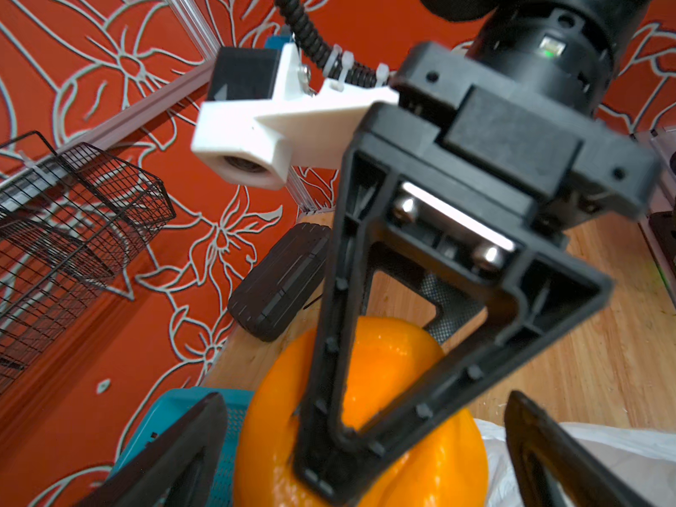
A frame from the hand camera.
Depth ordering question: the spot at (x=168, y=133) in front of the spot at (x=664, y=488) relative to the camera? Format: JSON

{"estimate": false}

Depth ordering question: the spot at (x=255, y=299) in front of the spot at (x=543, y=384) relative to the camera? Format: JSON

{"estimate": false}

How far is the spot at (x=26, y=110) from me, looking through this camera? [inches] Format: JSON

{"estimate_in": 16.7}

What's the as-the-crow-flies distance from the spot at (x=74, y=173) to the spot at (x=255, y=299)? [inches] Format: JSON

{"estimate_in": 12.5}

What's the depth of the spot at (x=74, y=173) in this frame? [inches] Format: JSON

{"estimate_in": 17.5}

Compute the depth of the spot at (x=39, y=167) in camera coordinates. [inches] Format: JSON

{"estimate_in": 16.3}

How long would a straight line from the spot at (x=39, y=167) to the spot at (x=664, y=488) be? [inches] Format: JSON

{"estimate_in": 29.3}

